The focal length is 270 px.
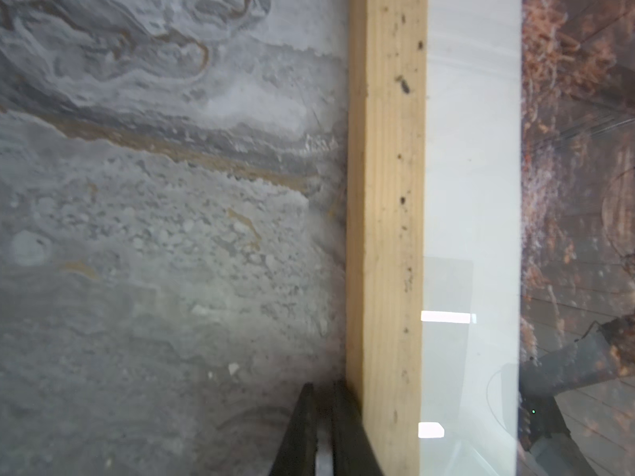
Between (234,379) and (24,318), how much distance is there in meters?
0.066

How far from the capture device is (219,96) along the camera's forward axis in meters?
0.094

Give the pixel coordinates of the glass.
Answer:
(471,165)

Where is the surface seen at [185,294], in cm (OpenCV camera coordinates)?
(-4.4, 1.8, 9.1)

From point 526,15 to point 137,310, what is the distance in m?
0.181

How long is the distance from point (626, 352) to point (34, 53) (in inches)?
9.82

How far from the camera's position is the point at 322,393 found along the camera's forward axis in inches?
3.85

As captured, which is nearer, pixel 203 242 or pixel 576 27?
pixel 203 242

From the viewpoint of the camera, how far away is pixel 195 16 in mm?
93

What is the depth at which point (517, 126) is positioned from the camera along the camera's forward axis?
10.8 cm

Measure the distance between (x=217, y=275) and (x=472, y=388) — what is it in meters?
0.107

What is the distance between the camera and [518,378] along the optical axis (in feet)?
0.352

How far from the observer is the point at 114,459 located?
8.6cm

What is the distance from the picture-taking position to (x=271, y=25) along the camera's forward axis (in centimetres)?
9.7

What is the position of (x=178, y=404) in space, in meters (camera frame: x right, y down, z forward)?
(-0.047, 0.053, 0.090)

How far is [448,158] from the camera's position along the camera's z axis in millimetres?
104

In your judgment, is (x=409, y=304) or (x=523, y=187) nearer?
(x=409, y=304)
